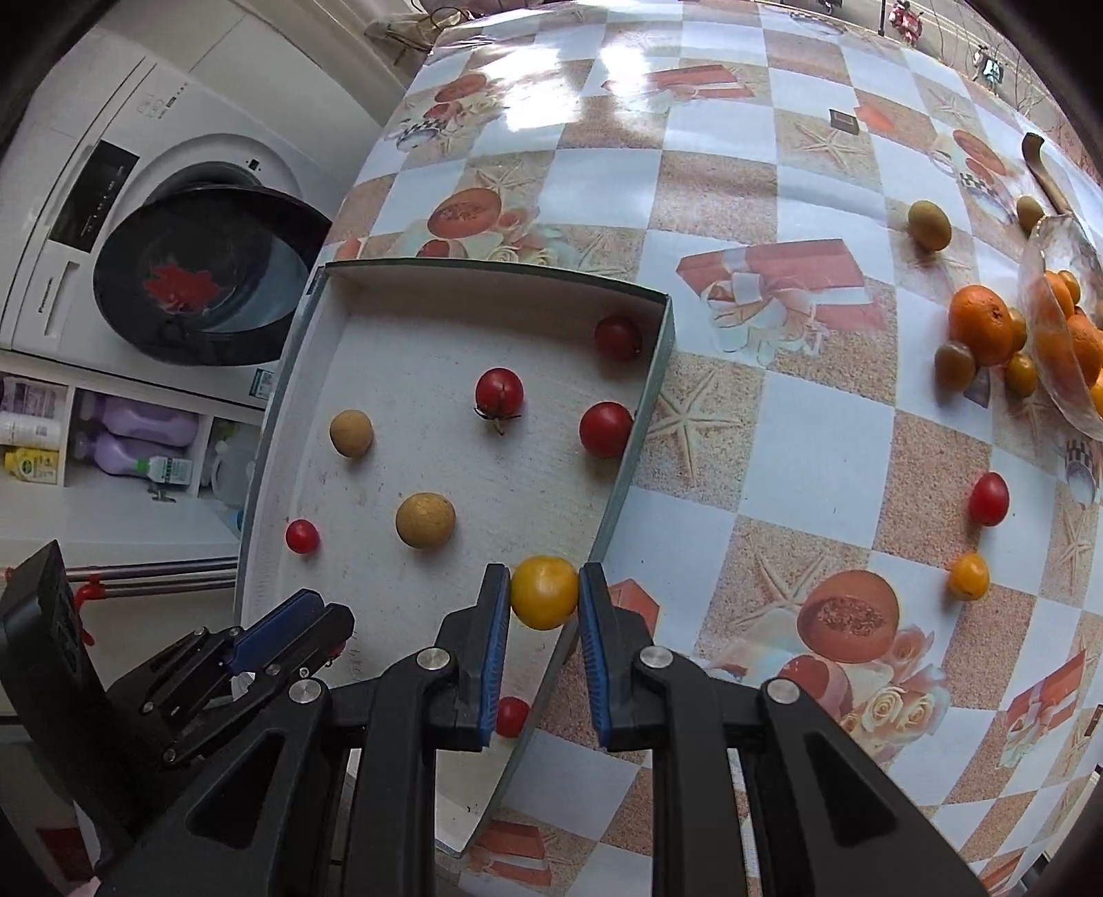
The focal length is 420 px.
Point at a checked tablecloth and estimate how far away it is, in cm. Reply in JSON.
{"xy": [792, 428], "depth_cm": 15.6}
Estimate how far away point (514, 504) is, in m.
0.19
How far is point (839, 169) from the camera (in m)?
0.15
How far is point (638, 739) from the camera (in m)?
0.07
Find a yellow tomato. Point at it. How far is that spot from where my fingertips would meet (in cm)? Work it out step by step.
Where the fingertips would meet: pixel (544, 588), depth ≈ 12.9 cm
Yellow tomato: pixel (544, 591), depth ≈ 11.3 cm
Ahead = object depth - fingertip depth = 11.3 - 12.9 = -1.6 cm
Right of the fingertips ≈ 0.0 cm
Down from the fingertips ≈ -0.4 cm
Total distance = √(ahead² + right² + down²) = √((-1.6)² + 0.0² + (-0.4)²) = 1.6 cm
